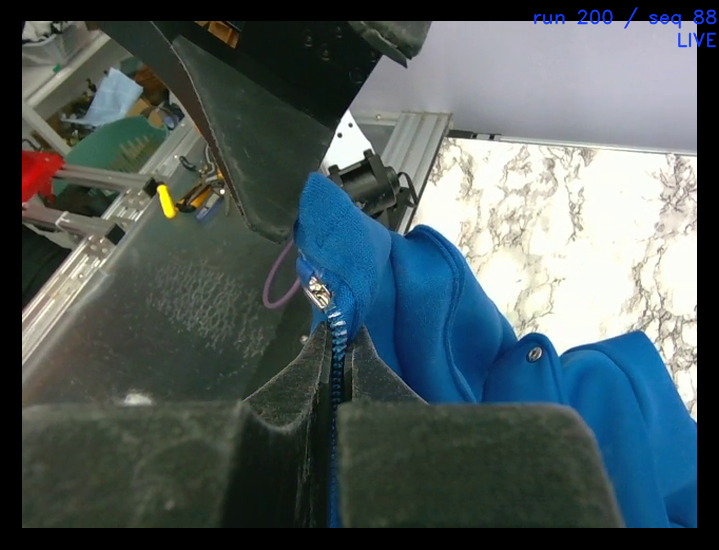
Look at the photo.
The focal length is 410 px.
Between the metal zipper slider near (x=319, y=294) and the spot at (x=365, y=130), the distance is 27.7 inches.
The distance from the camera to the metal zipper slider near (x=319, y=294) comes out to 5.0 inches.
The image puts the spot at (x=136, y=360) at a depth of 23.5 inches.
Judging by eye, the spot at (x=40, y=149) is 76.1 inches from the camera.
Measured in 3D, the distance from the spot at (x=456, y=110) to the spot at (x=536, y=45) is 6.7 inches.
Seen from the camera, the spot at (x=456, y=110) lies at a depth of 28.7 inches.
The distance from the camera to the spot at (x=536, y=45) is 23.0 inches.
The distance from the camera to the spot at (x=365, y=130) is 30.4 inches.
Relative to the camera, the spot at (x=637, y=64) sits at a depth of 21.9 inches.
